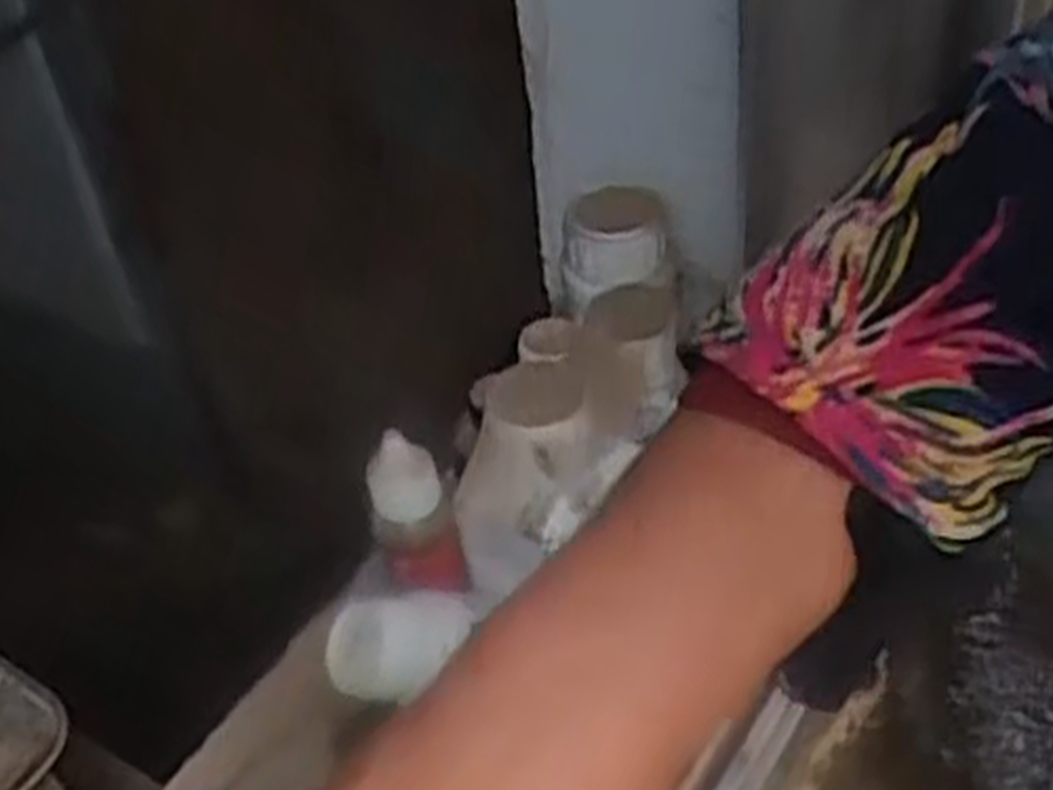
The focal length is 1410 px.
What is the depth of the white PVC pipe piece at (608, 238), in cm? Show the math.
Edge pixels: (562, 236), (667, 236)
True size ≈ 3.7 cm
Size in pixels = 667 − 562 = 105 px
Depth = focal length × true size ÷ size in pixels = 1410 × 3.7 ÷ 105 = 49.7 cm
